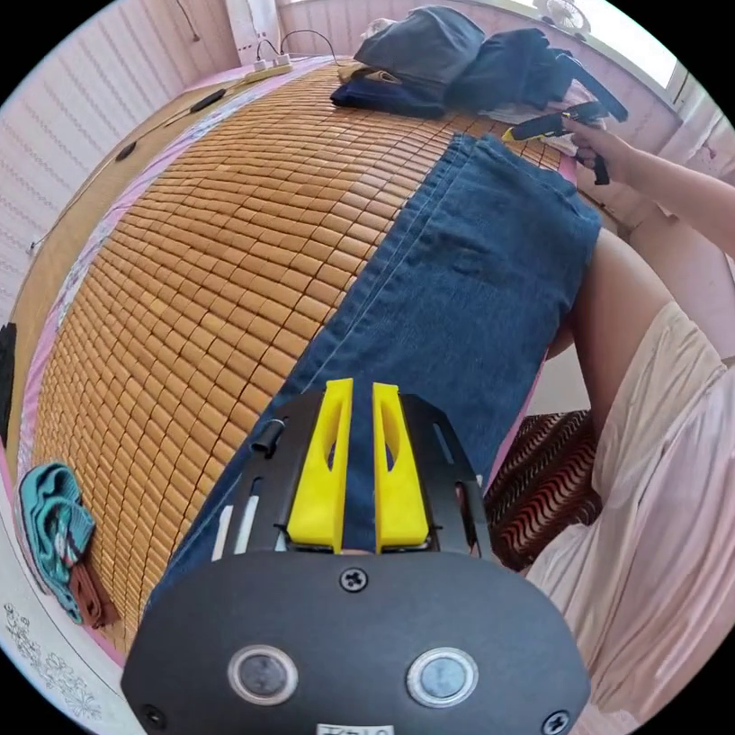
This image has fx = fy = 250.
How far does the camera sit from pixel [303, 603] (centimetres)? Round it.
4 cm
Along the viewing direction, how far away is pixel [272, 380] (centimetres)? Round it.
28 cm
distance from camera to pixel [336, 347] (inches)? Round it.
11 in
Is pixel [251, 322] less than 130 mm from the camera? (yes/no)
no
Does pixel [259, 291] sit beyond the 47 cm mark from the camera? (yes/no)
no
